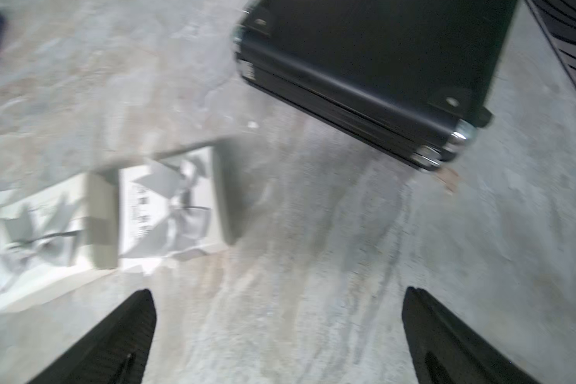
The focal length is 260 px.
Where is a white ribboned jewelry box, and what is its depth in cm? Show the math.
Position in the image: (56, 230)
Edge pixels: (30, 195), (71, 290)
Apparent size = √((71 - 30)² + (290 - 195)²) = 103 px
True size ≈ 7.5 cm
Depth = focal length × true size / apparent size = 260 × 7.5 / 103 = 18.9 cm
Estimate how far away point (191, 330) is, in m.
0.196
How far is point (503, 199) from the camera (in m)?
0.224
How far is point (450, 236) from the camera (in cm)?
21.3
